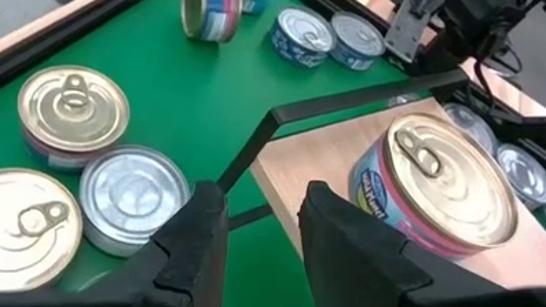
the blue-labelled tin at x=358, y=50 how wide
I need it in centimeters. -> 7.3
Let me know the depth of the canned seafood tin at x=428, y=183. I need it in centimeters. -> 24.0
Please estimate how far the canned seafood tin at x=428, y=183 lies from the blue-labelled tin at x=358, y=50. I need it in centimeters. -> 39.7
